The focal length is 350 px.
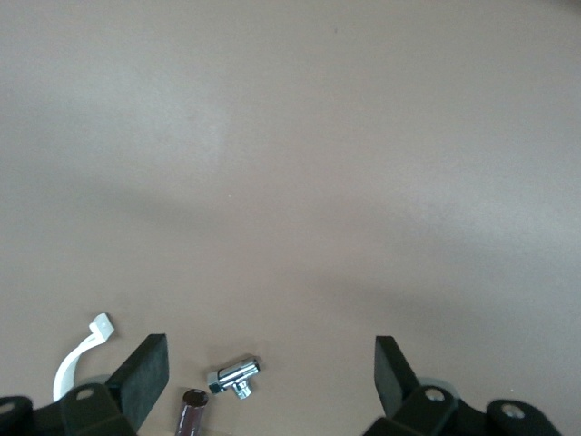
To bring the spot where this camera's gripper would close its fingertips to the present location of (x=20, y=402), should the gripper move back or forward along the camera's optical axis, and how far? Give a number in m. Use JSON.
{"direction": "back", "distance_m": 0.066}

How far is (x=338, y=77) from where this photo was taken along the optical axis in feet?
1.19

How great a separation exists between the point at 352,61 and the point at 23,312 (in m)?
0.47

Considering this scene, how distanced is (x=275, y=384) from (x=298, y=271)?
5.58 inches

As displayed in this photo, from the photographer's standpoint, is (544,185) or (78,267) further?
(78,267)

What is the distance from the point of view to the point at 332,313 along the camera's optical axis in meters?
0.40

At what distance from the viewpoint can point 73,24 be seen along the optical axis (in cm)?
36.1

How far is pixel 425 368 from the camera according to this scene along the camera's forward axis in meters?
0.41

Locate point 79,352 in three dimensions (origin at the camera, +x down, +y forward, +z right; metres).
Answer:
(0.149, 0.396, -0.243)

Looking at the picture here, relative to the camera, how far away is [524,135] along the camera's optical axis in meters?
0.37

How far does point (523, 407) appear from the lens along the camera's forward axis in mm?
96

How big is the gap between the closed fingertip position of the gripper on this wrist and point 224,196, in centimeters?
24.6

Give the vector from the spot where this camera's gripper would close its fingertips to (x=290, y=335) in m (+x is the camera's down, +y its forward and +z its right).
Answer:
(0.069, 0.241, 0.006)

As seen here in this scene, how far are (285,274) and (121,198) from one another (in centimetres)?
20.1

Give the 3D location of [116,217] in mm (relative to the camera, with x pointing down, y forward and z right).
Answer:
(-5, 390, -197)

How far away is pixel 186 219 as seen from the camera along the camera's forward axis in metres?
0.39

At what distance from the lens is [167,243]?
0.39m

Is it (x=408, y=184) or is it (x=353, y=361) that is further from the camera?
(x=353, y=361)

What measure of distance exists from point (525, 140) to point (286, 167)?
254 millimetres

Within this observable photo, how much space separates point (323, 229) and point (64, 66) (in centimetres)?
32.4

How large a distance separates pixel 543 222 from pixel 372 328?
220 millimetres

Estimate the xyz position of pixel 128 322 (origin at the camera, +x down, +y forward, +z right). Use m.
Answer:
(0.118, 0.408, -0.193)

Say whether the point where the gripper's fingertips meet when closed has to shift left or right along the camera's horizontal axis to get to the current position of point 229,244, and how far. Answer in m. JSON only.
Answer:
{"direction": "left", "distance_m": 0.061}

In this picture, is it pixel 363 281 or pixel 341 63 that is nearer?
pixel 341 63

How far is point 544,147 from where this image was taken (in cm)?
37.0
